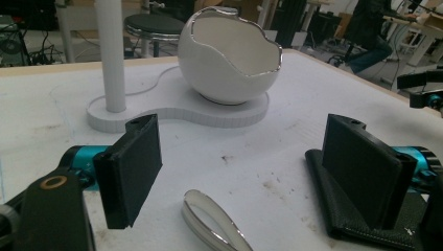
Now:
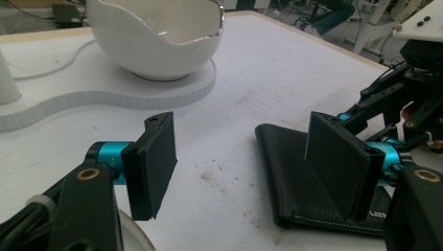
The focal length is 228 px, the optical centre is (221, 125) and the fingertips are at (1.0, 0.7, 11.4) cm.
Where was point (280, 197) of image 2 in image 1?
[332, 210]
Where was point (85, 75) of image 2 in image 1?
[167, 96]
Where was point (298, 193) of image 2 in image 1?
[348, 208]
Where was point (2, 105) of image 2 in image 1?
[116, 113]
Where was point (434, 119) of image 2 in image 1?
out of view
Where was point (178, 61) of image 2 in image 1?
[245, 89]
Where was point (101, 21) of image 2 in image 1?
[189, 54]
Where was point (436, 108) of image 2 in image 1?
out of view
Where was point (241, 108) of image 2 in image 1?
[292, 133]
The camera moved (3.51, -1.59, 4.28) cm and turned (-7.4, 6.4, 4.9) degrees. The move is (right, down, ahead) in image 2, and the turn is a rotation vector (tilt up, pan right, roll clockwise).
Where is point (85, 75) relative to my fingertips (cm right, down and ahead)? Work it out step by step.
In image 1: (167, 96)
Lens distortion: small
Without the rotation = (167, 96) rotated by (7.4, -6.4, -4.9) degrees = (134, 70)
Parallax in x = 134 - 85 = 49 px
Pixels from centre = 134 - 221 = -87 px
Depth = (focal length · move right - pixels from centre · move ahead) / parallax = (228 · 3.51 - (-87) · 4.28) / 49 = (800.28 - (-372.36)) / 49 = 1172.64 / 49 = 23.9 cm
Right of the camera ≈ -14.5 cm
Down from the camera ≈ -5.3 cm
Offset = (right, down, depth) - fingertips = (-14.5, -5.3, 23.9) - (1.0, 0.7, 11.4) = (-15.5, -6.0, 12.5) cm
Between the fingers? no
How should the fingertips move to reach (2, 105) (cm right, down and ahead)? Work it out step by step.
In image 1: (116, 113)
Lens distortion: small
Without the rotation = (116, 113) rotated by (7.4, -6.4, -4.9) degrees = (80, 92)
Parallax in x = 80 - 2 = 78 px
Pixels from centre = 80 - 221 = -141 px
Depth = (focal length · move right - pixels from centre · move ahead) / parallax = (228 · 3.51 - (-141) · 4.28) / 78 = (800.28 - (-603.48)) / 78 = 1403.76 / 78 = 18.0 cm
Right of the camera ≈ -17.5 cm
Down from the camera ≈ -1.6 cm
Offset = (right, down, depth) - fingertips = (-17.5, -1.6, 18.0) - (1.0, 0.7, 11.4) = (-18.5, -2.3, 6.6) cm
Between the fingers? no
